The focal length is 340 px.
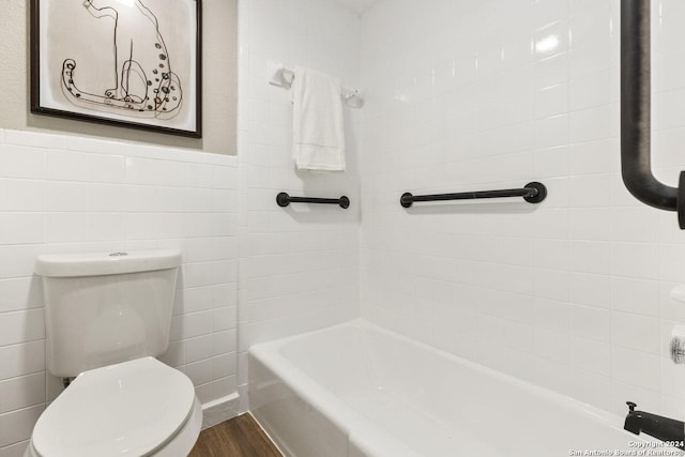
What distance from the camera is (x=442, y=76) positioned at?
156cm

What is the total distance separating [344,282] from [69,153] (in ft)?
4.50

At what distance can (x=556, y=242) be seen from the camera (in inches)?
47.2

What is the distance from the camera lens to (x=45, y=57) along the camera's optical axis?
3.84 feet

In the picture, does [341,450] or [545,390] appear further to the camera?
[545,390]

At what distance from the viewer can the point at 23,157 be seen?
1.14 meters

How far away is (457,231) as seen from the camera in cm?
152

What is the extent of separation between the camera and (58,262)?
1073mm

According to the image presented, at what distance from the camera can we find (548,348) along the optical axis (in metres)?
1.23

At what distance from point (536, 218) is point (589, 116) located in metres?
0.37

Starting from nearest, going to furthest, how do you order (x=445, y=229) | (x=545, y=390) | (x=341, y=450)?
1. (x=341, y=450)
2. (x=545, y=390)
3. (x=445, y=229)

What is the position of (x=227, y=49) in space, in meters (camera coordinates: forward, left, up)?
(1.57, 0.53, 0.82)

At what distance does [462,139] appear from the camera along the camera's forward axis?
4.87 feet

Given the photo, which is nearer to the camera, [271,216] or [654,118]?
[654,118]

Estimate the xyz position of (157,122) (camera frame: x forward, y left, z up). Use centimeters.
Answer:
(139, 76, 43)

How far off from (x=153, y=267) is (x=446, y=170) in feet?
4.17

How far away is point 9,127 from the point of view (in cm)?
113

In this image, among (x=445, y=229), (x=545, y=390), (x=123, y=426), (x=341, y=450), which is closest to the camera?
(x=123, y=426)

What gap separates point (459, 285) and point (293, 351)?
849mm

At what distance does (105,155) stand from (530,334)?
1.73 m

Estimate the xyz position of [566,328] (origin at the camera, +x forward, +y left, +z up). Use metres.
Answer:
(1.18, -0.78, -0.35)

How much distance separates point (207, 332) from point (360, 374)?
79 centimetres

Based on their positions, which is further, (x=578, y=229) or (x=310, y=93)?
(x=310, y=93)
